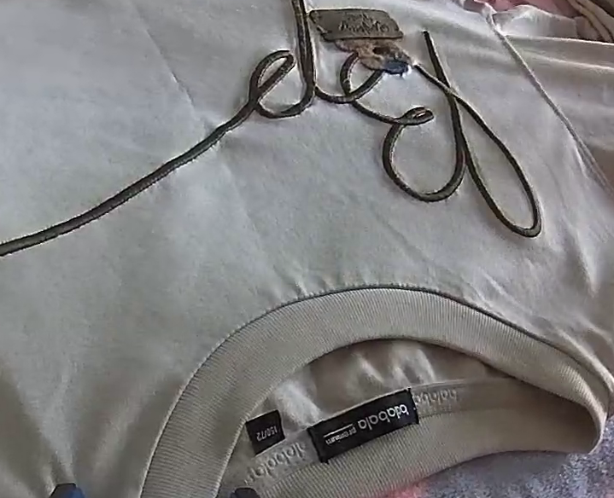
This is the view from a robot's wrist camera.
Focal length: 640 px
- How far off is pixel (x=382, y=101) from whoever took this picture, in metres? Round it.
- 0.27 m
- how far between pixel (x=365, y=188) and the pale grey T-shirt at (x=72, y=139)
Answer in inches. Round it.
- 4 in
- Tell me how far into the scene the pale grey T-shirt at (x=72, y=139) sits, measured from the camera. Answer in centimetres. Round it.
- 21 cm
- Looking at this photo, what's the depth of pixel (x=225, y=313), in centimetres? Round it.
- 19 cm
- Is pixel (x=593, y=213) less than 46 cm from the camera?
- yes
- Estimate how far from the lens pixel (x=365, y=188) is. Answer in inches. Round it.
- 9 in
